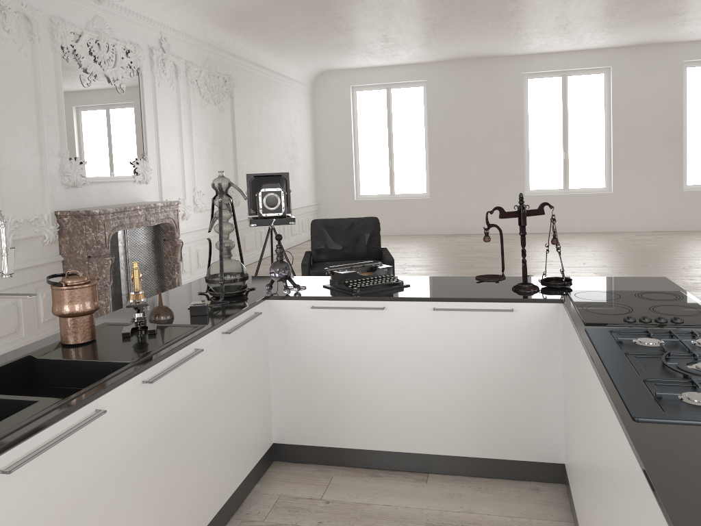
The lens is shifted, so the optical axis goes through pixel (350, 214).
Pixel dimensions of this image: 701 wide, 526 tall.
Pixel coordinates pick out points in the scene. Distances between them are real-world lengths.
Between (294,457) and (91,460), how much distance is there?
1569mm

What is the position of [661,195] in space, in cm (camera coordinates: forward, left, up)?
(1252, -644, 39)

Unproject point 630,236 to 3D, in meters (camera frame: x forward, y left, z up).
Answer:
(11.87, -5.48, -0.43)

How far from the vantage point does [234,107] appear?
9737 mm

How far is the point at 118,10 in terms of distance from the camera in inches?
268

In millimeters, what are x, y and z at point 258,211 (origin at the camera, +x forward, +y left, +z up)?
(6724, 1023, 29)

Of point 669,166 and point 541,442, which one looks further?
point 669,166

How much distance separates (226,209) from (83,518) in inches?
66.0

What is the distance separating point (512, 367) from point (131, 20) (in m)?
6.11

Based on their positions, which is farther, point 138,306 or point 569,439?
point 569,439

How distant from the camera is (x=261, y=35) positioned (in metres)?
10.1

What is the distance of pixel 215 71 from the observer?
29.7ft

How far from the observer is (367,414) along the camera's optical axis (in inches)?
120

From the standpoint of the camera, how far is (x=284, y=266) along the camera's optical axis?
3158 millimetres

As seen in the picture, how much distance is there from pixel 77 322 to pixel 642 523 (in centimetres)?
200

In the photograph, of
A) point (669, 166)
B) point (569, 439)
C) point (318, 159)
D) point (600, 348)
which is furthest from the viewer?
point (318, 159)

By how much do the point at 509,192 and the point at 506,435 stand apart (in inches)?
425

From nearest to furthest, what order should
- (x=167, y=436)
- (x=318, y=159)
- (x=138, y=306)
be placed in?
(x=167, y=436), (x=138, y=306), (x=318, y=159)

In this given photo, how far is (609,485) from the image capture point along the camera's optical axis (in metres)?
1.65

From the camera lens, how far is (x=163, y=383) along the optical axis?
85.2 inches

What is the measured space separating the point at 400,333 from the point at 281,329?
2.05 ft

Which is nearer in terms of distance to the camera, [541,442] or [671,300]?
[671,300]

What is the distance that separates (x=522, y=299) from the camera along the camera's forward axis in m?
2.83
